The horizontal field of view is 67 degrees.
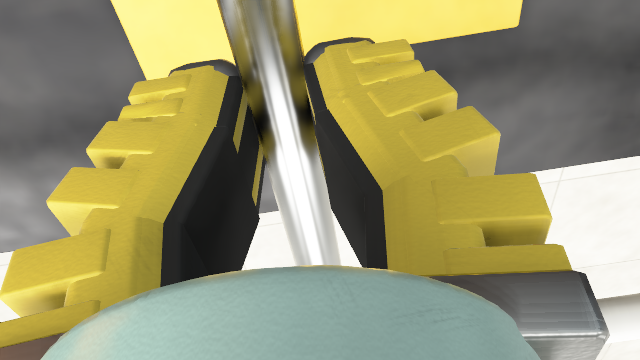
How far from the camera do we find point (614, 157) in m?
0.370

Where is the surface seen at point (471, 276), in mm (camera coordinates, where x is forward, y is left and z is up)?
(61, -19, -12)

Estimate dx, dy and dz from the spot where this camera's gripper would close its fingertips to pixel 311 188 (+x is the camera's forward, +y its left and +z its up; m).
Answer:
(0.017, -0.007, -0.014)

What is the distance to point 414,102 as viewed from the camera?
0.090m

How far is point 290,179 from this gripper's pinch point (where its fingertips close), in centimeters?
1.7

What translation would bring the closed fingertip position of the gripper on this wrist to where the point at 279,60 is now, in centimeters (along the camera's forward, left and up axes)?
(-1.3, 0.0, 1.4)

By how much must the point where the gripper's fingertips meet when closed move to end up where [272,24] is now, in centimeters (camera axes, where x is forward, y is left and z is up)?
(-1.9, 0.1, 2.0)

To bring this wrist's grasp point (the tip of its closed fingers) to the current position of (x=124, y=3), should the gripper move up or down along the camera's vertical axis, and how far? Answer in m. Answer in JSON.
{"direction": "up", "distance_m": 0.080}

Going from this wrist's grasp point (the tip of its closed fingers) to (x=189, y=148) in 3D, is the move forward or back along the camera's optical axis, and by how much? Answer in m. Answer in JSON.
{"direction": "back", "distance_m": 0.026}

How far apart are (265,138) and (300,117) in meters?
0.011

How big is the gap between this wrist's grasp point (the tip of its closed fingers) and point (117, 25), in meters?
0.193

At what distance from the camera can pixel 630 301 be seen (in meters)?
0.290

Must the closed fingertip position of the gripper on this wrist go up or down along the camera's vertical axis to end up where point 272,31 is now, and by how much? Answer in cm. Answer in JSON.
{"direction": "up", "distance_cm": 1.9}

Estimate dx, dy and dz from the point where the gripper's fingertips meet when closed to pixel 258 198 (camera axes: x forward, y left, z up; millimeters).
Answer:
(2, 6, -16)

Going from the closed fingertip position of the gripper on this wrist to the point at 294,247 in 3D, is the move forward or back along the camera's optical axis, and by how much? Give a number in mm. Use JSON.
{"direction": "forward", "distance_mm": 38}

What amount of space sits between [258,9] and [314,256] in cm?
8.4

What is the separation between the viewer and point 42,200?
1.151ft

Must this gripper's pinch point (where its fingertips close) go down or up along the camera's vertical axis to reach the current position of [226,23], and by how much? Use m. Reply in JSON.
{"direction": "up", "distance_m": 0.021}

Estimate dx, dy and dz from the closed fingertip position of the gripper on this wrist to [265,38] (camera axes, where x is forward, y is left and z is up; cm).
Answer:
(-1.7, 0.2, 1.7)
